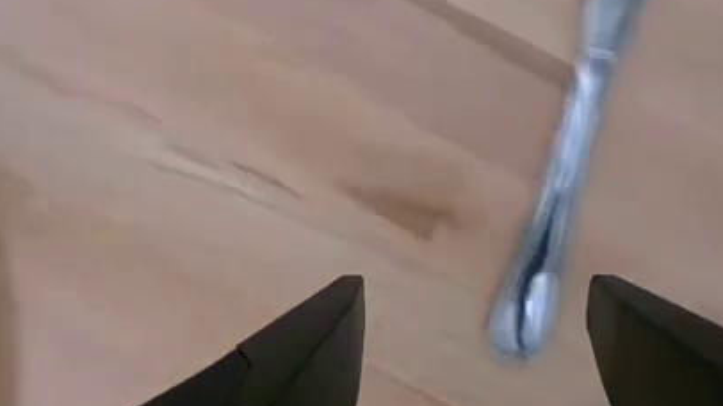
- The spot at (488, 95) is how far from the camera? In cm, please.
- 20.5 cm
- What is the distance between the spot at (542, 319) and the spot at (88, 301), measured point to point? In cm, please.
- 17.5 cm
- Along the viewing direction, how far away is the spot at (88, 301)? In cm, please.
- 23.7 cm
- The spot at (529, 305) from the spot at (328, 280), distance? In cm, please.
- 7.5 cm
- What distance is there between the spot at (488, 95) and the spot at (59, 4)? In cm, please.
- 16.6 cm
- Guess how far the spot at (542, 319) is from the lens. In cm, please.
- 20.7 cm
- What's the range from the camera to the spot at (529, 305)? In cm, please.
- 20.8 cm
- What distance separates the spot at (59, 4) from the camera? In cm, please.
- 22.9 cm
